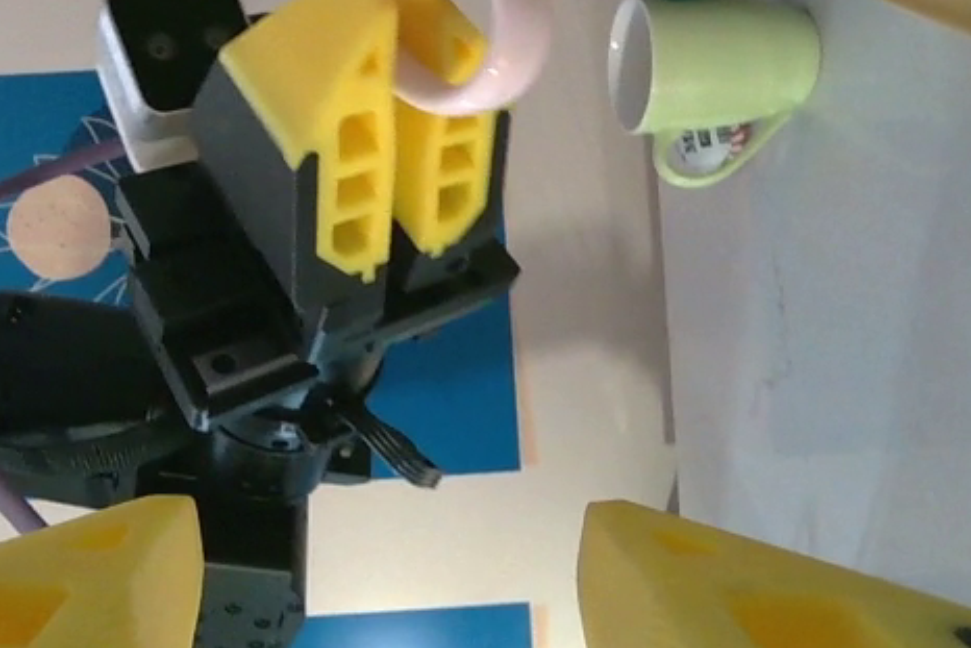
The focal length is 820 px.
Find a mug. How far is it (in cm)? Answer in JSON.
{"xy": [724, 61], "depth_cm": 45.9}
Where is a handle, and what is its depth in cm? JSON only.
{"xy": [663, 140], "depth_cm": 48.9}
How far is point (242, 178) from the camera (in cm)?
18.6
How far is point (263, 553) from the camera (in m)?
0.286
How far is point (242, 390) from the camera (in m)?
0.198
